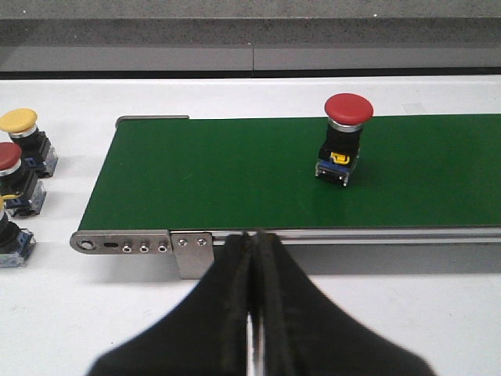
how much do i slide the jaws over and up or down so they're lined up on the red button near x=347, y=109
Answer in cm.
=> right 8.2 cm; up 0.9 cm
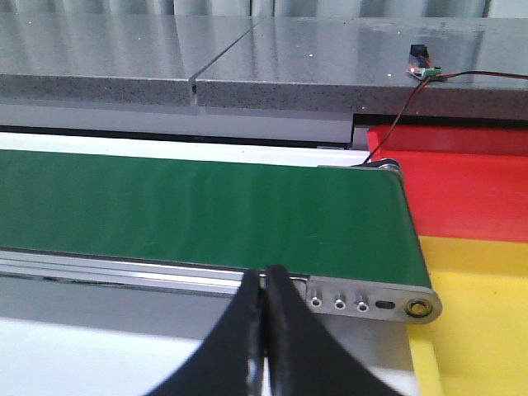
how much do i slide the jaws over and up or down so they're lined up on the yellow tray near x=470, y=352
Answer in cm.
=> right 14.1 cm; down 13.1 cm
